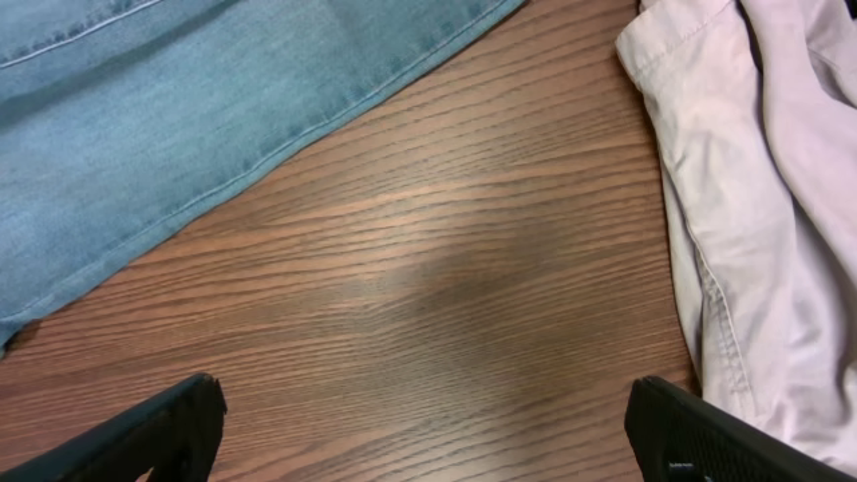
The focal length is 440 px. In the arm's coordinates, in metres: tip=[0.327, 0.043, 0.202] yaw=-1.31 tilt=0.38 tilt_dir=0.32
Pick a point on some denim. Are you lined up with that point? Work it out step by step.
Denim: at (168, 93)
Spot straight below the gripper: (433, 274)
Error right in the image ≈ -0.193 m
Error up in the image ≈ 0.128 m
Image right, in the arm's axes = (cos(yaw), sin(yaw)) = (cos(-1.31), sin(-1.31)) = (0.258, -0.966)
Image up, in the arm's axes = (-sin(yaw), cos(yaw)) = (0.966, 0.258)
Move = error right · image right + error up · image up = -0.193 · (0.258, -0.966) + 0.128 · (0.966, 0.258) = (0.074, 0.219) m
New position = tip + move = (0.327, 0.043) + (0.074, 0.219) = (0.401, 0.262) m
Length of the move = √(0.074² + 0.219²) = 0.231 m
Lined up (within 0.02 m)? 0.231 ≥ 0.02, so no
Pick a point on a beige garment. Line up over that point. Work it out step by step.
Beige garment: at (754, 122)
Spot straight below the gripper: (433, 274)
Error right in the image ≈ 0.184 m
Error up in the image ≈ 0.096 m
Image right, in the arm's axes = (cos(yaw), sin(yaw)) = (cos(-1.31), sin(-1.31)) = (0.258, -0.966)
Image up, in the arm's axes = (-sin(yaw), cos(yaw)) = (0.966, 0.258)
Move = error right · image right + error up · image up = 0.184 · (0.258, -0.966) + 0.096 · (0.966, 0.258) = (0.140, -0.153) m
New position = tip + move = (0.327, 0.043) + (0.140, -0.153) = (0.467, -0.110) m
Length of the move = √(0.140² + (-0.153)²) = 0.207 m
Lined up already (within 0.02 m)? 0.207 ≥ 0.02, so no
